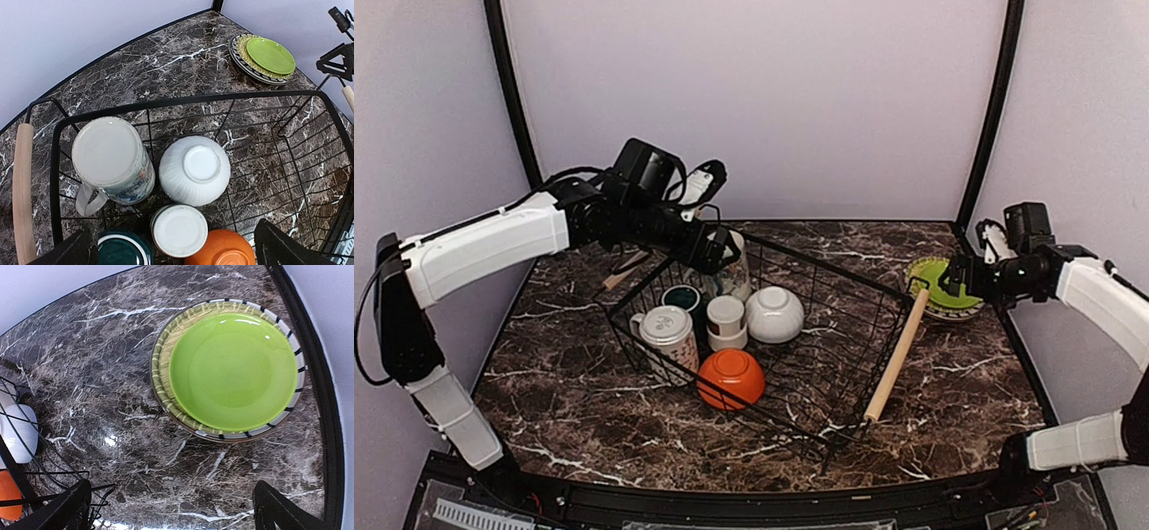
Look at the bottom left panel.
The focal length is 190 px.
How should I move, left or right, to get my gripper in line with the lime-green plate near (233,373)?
Right!

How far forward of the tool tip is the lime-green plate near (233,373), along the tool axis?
Roughly 14.0cm.

